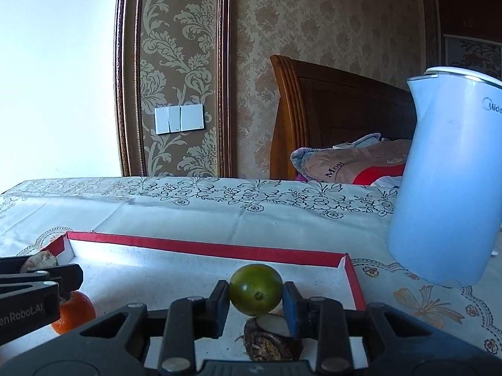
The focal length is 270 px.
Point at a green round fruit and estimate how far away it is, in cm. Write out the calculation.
Pixel: (256, 285)
Opposite edges: (256, 263), (256, 316)
Apparent span = 316 - 263 = 53 px
Physical span: about 2.9 cm
Distance = focal length * physical span / apparent span = 270 * 2.9 / 53 = 14.8 cm
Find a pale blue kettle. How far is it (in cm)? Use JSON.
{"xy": [453, 204], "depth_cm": 22.6}
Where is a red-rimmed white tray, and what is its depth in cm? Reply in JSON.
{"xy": [153, 271], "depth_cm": 26.5}
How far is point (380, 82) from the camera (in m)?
1.49
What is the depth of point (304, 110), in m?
1.08
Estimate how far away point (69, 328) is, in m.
0.17
